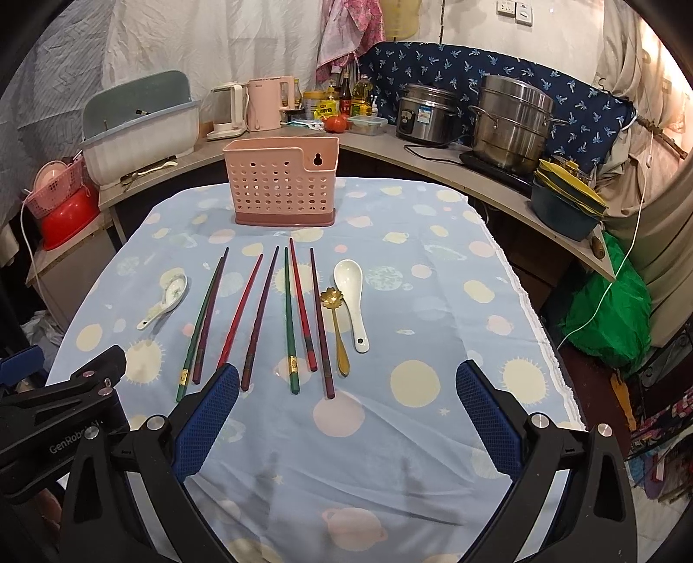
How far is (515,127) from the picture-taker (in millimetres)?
602

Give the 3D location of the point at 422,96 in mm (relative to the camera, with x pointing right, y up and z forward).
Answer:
(293, 769, 827)

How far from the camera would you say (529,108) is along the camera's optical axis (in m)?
0.53

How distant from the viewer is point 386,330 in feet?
1.00

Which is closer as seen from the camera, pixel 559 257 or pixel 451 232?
pixel 451 232

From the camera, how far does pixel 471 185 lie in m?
0.66

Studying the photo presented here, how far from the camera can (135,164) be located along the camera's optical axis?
0.54m

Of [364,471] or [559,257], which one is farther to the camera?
[559,257]

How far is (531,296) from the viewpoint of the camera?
2.496ft

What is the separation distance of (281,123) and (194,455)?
1162mm

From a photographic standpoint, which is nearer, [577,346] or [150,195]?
[150,195]

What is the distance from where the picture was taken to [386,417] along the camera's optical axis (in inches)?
9.05

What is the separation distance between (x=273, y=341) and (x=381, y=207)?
349 mm

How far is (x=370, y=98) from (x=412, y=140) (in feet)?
1.18

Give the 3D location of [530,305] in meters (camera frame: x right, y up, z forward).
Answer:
(0.269, -0.021, 0.332)

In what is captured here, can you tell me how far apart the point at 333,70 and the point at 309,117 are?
0.39 m

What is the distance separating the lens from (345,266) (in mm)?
364

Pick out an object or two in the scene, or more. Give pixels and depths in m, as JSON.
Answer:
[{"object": "white spoon", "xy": [355, 299], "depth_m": 0.339}, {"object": "small gold spoon", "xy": [337, 328], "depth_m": 0.309}, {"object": "light blue planet-print cloth", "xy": [433, 312], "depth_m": 0.324}, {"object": "rice cooker", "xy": [427, 114], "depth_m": 0.860}, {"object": "pink perforated utensil holder", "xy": [284, 185], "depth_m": 0.404}, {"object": "patterned ceramic spoon", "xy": [165, 299], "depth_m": 0.316}]
